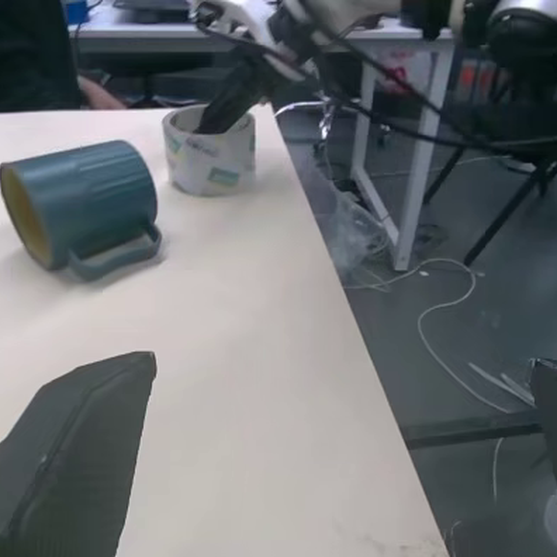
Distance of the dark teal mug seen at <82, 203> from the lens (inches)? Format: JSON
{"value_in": 16.2}
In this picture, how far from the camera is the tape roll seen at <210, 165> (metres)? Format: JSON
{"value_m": 0.533}
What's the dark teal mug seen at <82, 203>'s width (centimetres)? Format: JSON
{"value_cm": 11.0}
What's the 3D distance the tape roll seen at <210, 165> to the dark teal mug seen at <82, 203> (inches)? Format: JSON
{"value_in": 6.2}
